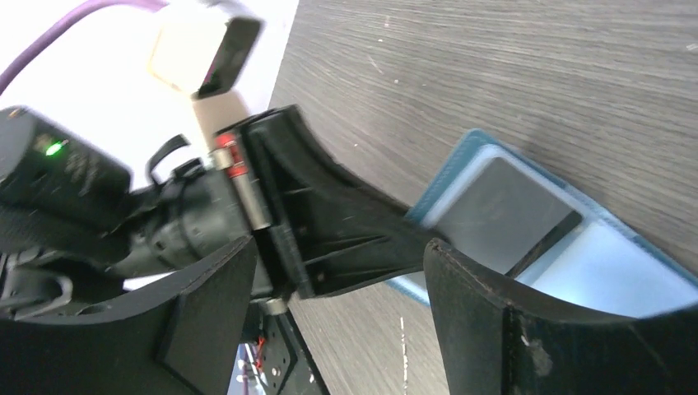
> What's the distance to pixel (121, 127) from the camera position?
It's 550 mm away.
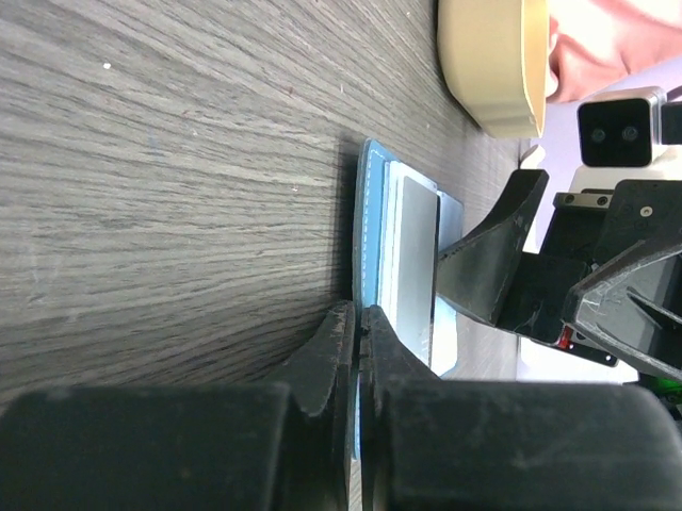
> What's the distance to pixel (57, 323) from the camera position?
It's 70 mm away.
